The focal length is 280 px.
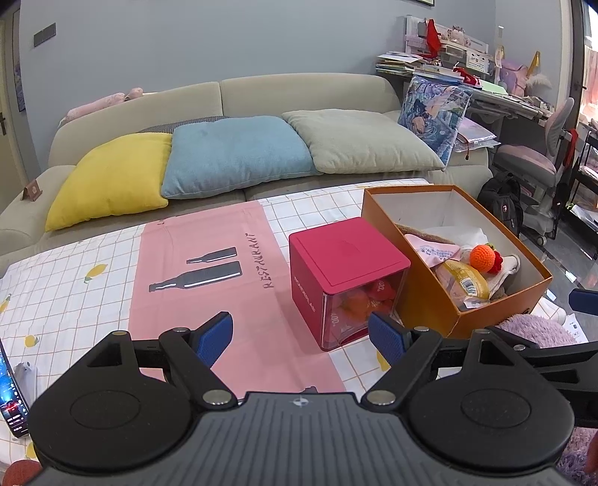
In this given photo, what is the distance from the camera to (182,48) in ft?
3.481

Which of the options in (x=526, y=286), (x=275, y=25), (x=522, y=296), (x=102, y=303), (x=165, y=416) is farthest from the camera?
(x=275, y=25)

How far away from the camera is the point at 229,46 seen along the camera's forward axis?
113.5 cm

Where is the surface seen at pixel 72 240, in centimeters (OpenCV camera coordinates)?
(-63.3, -2.6, 58.2)

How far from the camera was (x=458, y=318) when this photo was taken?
254 millimetres

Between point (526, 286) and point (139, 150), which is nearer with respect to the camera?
point (526, 286)

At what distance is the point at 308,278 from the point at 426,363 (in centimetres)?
25.0

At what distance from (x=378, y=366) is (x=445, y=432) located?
1.046 ft

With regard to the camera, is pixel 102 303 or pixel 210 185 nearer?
pixel 102 303

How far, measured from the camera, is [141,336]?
1.197 ft

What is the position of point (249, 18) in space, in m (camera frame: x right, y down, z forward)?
(-0.265, -1.209, 1.066)

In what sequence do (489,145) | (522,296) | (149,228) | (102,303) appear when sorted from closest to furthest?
(522,296)
(102,303)
(149,228)
(489,145)

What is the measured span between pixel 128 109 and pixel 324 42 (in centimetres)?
110.8

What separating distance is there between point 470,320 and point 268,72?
1.499m

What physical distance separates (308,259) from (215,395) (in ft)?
0.873

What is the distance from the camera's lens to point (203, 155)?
0.682 metres

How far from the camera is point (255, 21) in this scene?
1086mm

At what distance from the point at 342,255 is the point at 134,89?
145.0 cm

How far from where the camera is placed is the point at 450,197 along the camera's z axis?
1.691 feet

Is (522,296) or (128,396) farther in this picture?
(522,296)

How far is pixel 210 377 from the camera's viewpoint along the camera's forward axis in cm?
6.8

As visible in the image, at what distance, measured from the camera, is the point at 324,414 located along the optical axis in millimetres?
54

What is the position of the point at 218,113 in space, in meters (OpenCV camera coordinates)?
(-0.380, -0.636, 1.156)
